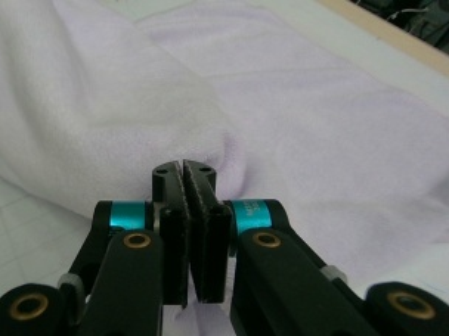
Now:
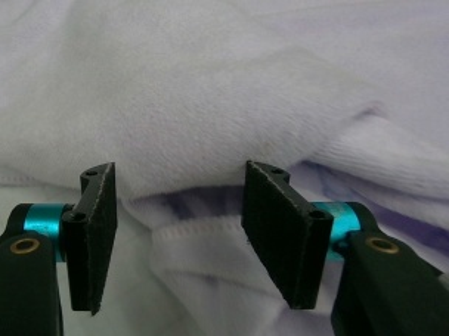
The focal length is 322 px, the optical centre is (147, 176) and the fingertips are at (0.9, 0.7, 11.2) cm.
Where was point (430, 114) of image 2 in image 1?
[332, 160]
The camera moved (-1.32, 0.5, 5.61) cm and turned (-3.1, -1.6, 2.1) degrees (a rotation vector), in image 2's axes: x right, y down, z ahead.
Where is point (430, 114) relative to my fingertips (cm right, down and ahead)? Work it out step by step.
Match in image 1: (332, 160)
Lens distortion: small
With the camera's turn undone = (332, 160) rotated by (3.1, 1.6, -2.1) degrees = (344, 135)
Parallax in x = 344 - 430 = -86 px
Pixels from centre = 344 - 147 = 197 px
Depth = (focal length * move right - pixels from centre * move ahead) / parallax = (322 * (-1.32) - 197 * 5.61) / (-86) = (-425.04 - 1105.17) / (-86) = -1530.21 / (-86) = 17.8 cm
Right of the camera: about 15.8 cm
Down from the camera: about -3.5 cm
From the fingertips = (right, down, depth) - fingertips = (15.8, -3.5, 17.8) - (0.9, 0.7, 11.2) = (14.9, -4.2, 6.6) cm
If I closed now, would that point be between the fingertips? no
